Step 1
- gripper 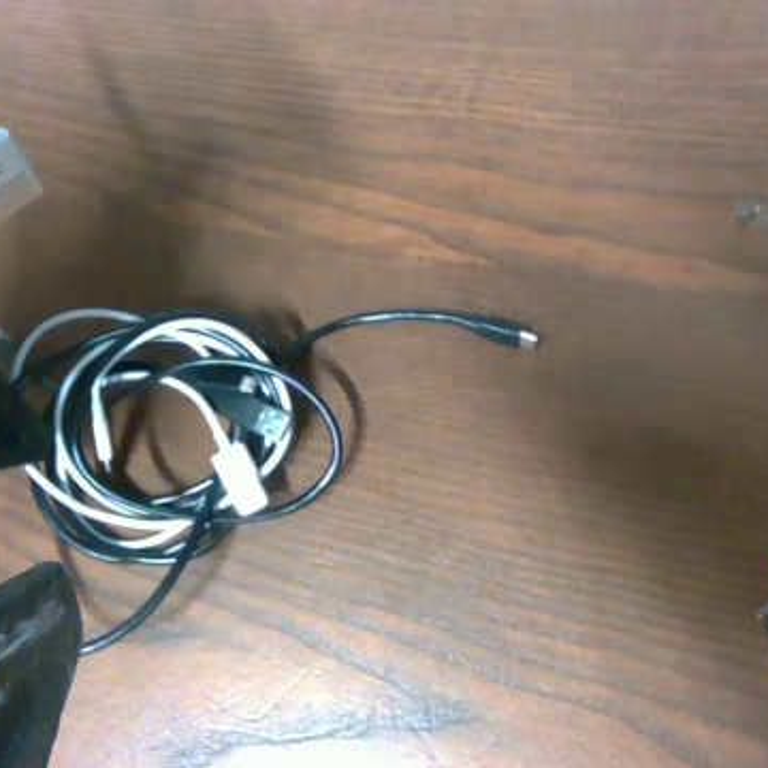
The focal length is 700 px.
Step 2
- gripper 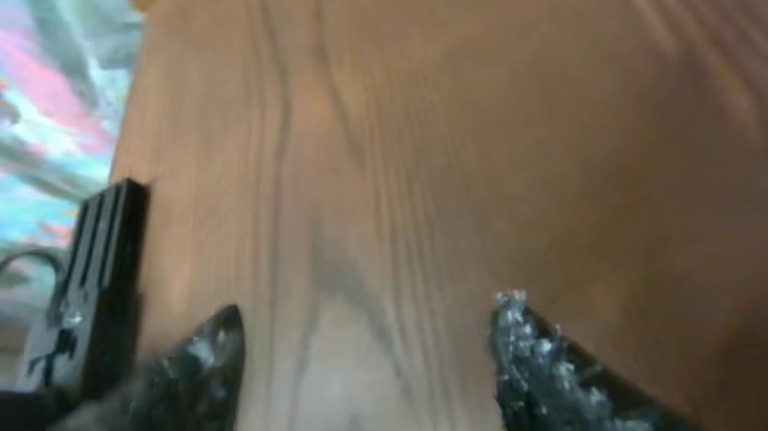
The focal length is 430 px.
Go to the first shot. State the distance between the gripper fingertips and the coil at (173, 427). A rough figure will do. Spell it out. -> Nine inches
